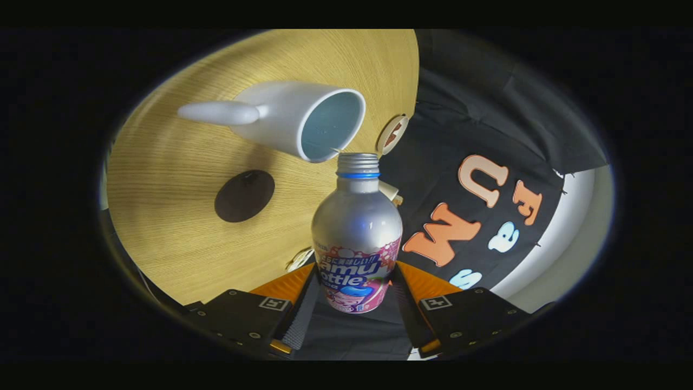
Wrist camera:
Operator: Find the depth of the spot at pixel (x=336, y=291). (Unit: centimetres) Digits only.
Robot: 12.2
Operator: Let me know the depth of the spot at pixel (x=348, y=232). (Unit: centimetres) Digits only.
Robot: 10.1
Operator: At what distance from the camera does the spot at pixel (x=342, y=177) appear? (Unit: centimetres) Digits only.
Robot: 10.9
